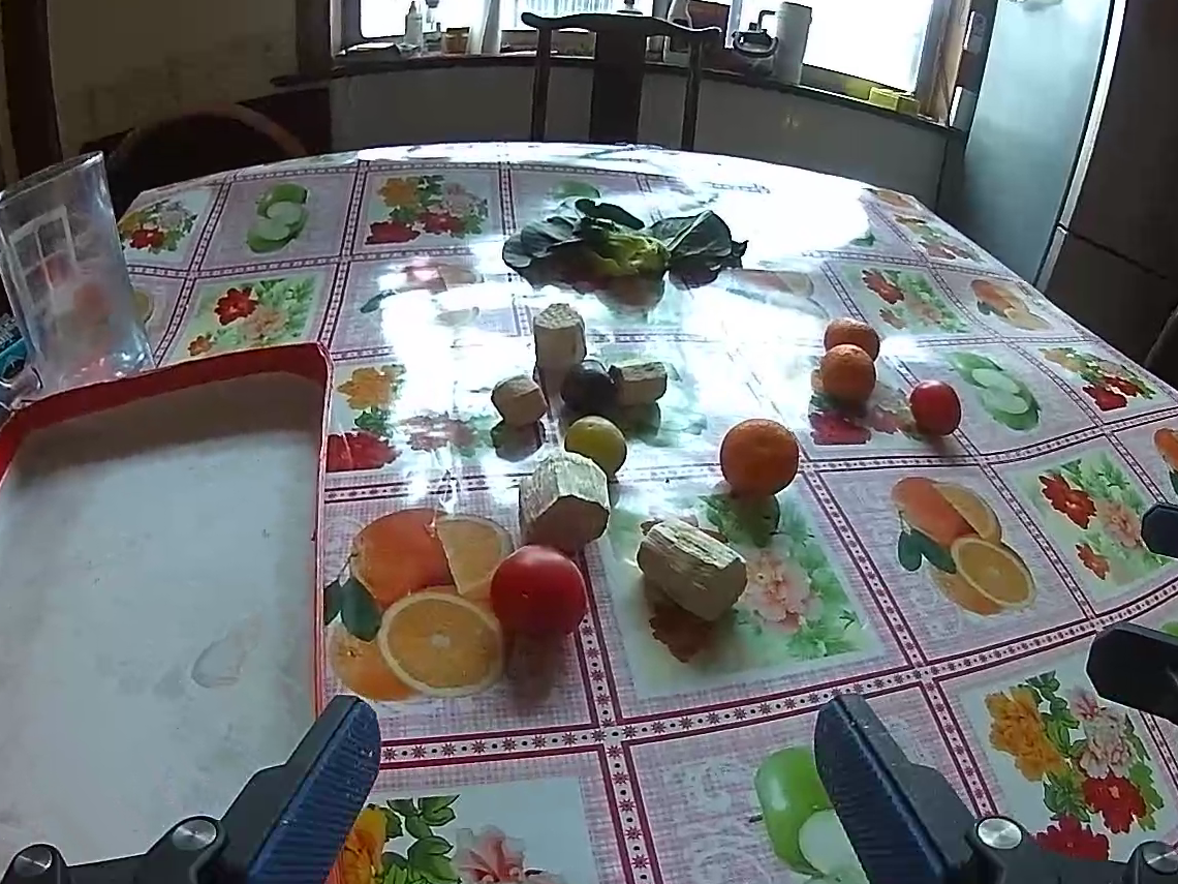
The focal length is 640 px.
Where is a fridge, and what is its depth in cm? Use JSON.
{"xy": [1049, 147], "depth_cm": 104.3}
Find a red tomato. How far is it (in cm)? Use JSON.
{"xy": [537, 590], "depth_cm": 20.6}
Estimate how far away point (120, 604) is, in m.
0.206
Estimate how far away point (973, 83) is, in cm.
125.2
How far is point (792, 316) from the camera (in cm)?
41.8
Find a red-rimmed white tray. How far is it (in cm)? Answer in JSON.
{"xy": [101, 651], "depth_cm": 19.0}
